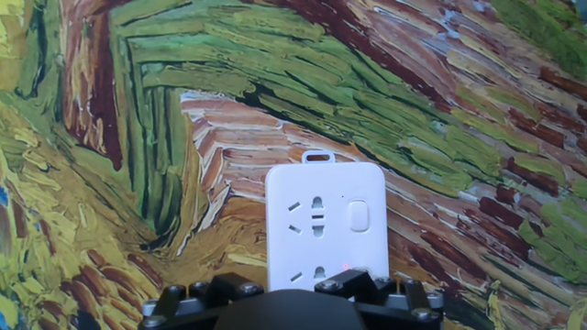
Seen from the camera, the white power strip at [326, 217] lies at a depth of 244 mm.
